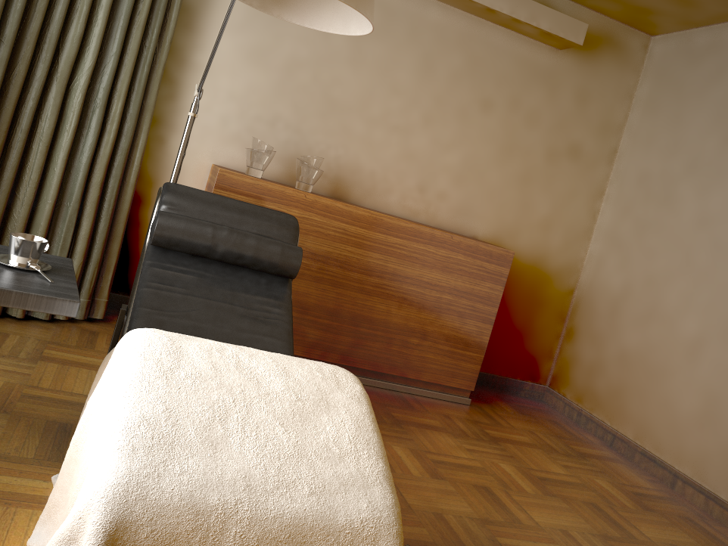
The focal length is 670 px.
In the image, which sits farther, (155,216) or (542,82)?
(542,82)

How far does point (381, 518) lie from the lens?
138cm

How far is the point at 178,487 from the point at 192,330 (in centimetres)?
106

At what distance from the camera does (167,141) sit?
347cm

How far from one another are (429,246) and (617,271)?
1.31 metres

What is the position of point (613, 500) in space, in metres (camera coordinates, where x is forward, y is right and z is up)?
(3.00, 1.08, -0.98)

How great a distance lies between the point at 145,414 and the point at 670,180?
3410mm

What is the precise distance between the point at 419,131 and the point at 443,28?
2.02 feet

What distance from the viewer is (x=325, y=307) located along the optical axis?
3447 millimetres

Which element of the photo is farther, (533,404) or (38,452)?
(533,404)

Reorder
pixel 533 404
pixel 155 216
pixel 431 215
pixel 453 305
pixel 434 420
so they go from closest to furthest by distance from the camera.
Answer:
pixel 155 216
pixel 434 420
pixel 453 305
pixel 431 215
pixel 533 404

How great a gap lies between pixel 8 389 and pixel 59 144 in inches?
44.2

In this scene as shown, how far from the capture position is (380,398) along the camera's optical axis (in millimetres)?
3450

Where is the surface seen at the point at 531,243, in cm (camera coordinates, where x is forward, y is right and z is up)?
(424, 106, 19)

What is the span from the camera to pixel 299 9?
6.44 ft

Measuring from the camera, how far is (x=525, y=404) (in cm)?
422

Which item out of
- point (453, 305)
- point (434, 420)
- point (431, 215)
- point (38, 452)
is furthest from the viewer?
point (431, 215)

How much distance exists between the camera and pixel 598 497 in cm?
299

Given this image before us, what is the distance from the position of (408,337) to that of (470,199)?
3.25 feet

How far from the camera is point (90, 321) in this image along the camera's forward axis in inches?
129

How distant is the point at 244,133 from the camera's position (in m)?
3.58

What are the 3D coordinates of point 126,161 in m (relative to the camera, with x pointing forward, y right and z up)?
(3.15, -1.14, 0.53)

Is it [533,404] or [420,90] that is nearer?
[420,90]
